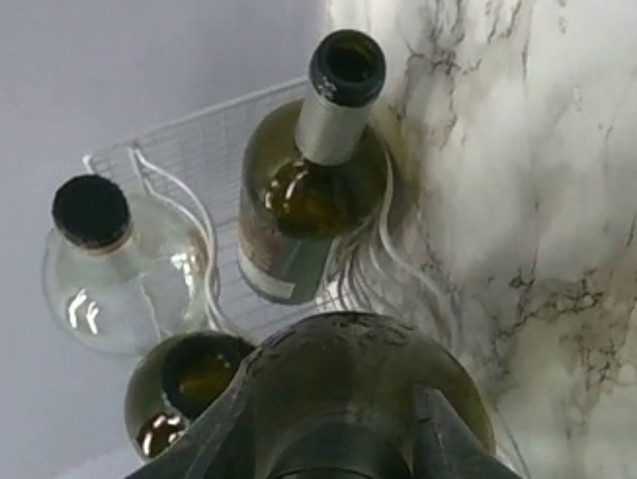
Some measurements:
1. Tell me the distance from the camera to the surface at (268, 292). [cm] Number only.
52.0
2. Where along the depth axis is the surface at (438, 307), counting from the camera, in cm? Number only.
42.3
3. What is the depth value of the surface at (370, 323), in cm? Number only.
17.5
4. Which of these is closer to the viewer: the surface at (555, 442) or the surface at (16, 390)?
surface at (555, 442)
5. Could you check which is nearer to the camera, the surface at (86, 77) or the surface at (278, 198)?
surface at (278, 198)
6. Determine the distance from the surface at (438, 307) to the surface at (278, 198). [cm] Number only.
11.3
